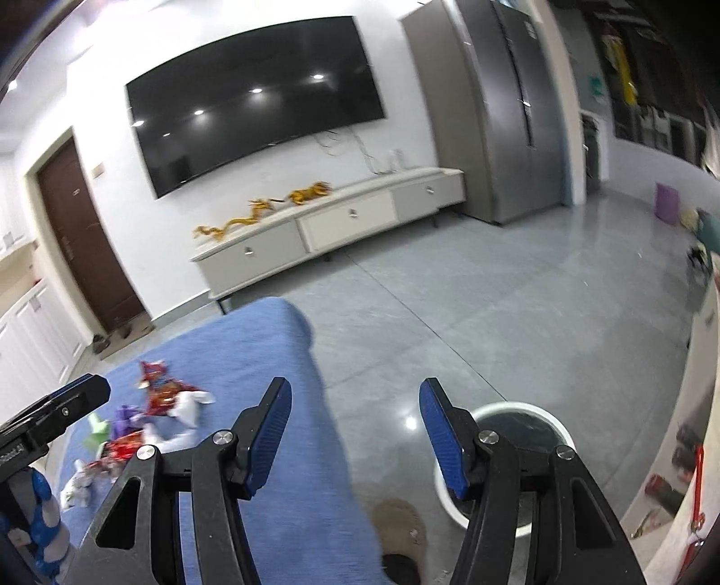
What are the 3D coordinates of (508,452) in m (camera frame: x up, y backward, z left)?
(-0.041, -0.066, -0.046)

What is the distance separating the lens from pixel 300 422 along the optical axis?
27.4 centimetres

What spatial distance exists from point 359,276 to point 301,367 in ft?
3.883

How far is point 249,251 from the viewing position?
4.730 ft

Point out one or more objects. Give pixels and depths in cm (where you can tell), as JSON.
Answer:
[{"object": "white counter", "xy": [701, 383]}, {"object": "white bin", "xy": [518, 414], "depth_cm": 41.0}, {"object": "brown slipper", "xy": [401, 527], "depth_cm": 44.7}]

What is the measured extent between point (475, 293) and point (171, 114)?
1.946m

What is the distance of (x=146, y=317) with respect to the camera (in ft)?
6.345

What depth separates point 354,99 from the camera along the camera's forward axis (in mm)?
1391

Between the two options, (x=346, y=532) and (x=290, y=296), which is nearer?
(x=346, y=532)

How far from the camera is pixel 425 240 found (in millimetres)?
1684

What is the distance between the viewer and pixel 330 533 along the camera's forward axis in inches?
6.72

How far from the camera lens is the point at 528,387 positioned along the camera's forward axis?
2.293ft

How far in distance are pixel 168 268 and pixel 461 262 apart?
1822 mm

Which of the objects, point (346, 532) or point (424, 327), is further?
point (424, 327)

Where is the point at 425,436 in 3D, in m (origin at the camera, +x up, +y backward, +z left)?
(-0.338, -0.687, -0.192)

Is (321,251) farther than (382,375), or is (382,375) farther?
(321,251)

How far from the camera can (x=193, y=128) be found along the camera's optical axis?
3.750 feet

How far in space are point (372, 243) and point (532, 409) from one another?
1599 millimetres
